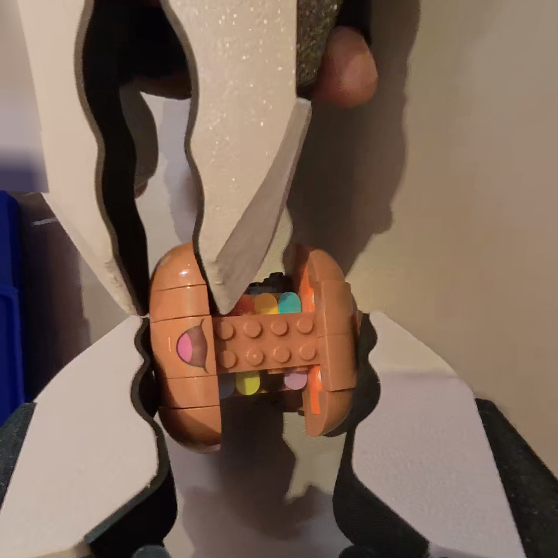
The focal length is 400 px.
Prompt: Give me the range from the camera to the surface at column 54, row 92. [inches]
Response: Depth: 4 in.

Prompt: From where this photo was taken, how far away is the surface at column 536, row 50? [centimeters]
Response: Roughly 17 cm.

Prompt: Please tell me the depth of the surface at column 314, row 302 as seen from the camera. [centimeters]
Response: The surface at column 314, row 302 sits about 12 cm away.

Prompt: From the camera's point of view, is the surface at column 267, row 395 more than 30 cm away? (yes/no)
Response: No

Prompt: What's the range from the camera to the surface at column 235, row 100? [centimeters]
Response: Close to 9 cm.

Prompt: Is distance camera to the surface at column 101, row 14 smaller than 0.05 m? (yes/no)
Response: No

